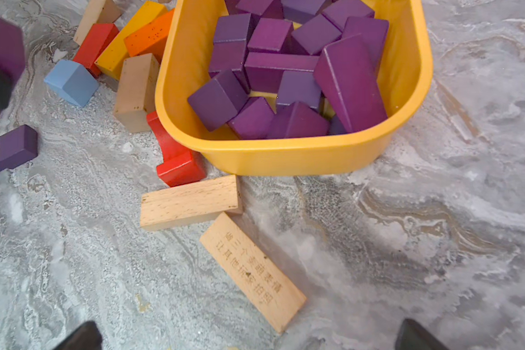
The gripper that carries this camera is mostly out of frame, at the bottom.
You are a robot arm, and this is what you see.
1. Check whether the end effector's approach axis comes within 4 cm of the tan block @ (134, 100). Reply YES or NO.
NO.
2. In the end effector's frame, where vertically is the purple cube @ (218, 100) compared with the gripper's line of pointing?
3.1 cm up.
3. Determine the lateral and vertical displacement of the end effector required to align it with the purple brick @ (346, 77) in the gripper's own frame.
6.3 cm right / 5.0 cm up.
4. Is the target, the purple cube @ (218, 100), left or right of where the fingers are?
Left.
